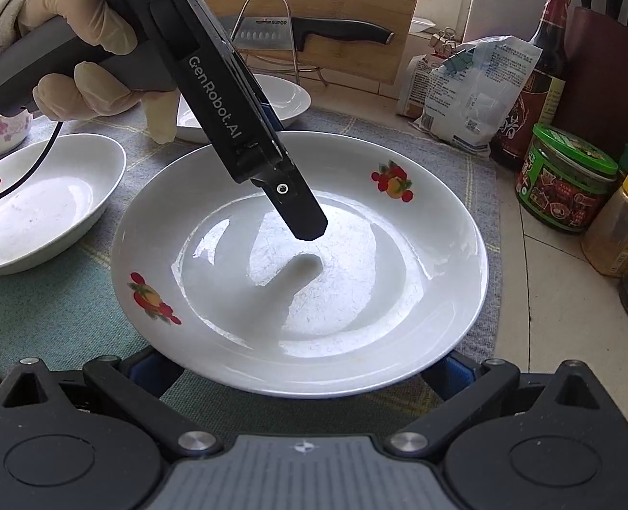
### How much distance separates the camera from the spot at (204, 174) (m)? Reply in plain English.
Its depth is about 0.178 m.

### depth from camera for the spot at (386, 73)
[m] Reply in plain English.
The spot at (386, 73) sits about 0.391 m away.

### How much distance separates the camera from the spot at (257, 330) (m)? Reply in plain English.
0.151 m.

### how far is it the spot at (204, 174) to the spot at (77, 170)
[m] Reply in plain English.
Somewhere around 0.181 m.

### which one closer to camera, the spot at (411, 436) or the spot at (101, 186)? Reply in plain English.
That would be the spot at (411, 436).

